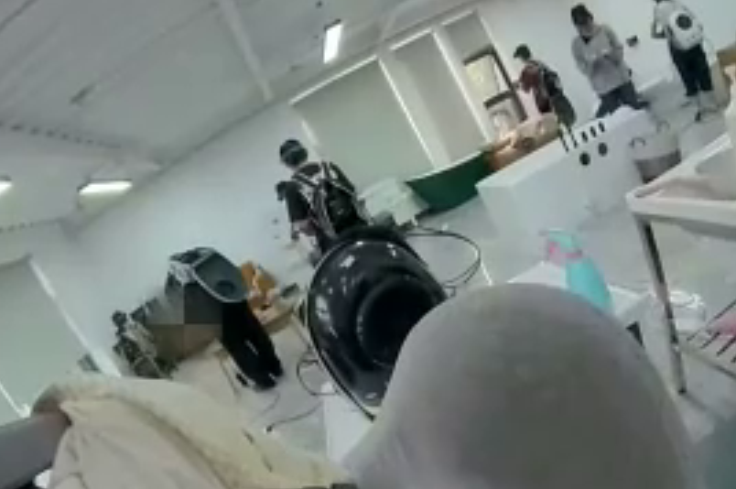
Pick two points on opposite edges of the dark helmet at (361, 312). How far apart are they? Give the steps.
Real span: about 28.9 cm
Edge pixels: (327, 366), (404, 246)
Apparent span = sqrt((404 - 327)^2 + (366 - 246)^2) = 143 px
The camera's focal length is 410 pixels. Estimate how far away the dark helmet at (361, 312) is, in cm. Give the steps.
Distance from the camera = focal length * real span / apparent span = 410 * 28.9 / 143 = 82.9 cm
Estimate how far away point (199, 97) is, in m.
4.277
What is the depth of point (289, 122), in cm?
500.9
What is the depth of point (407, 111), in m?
5.144
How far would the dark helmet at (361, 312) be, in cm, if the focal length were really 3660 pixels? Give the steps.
Distance from the camera = focal length * real span / apparent span = 3660 * 28.9 / 143 = 739.7 cm
